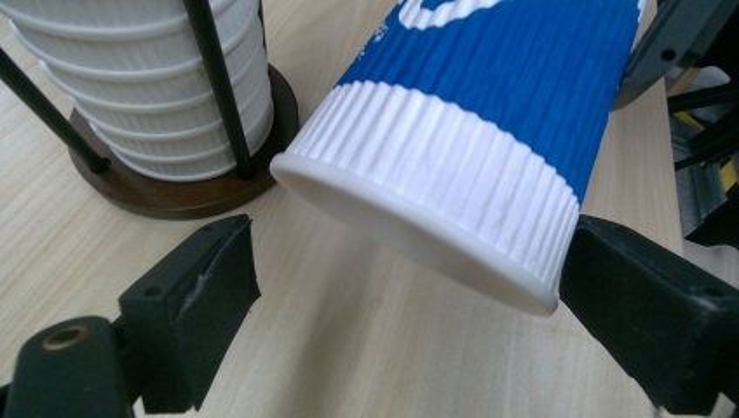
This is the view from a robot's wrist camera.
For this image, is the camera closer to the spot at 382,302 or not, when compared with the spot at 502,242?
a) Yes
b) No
b

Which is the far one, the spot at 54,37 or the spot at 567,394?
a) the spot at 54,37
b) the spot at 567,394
b

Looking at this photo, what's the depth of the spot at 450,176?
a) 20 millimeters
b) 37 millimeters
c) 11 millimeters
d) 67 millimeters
d

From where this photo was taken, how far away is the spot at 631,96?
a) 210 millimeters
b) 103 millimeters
b

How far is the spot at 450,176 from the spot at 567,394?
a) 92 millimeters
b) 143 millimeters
b

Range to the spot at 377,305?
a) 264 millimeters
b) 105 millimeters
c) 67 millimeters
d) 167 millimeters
d

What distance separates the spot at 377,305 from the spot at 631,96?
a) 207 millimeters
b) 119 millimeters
b

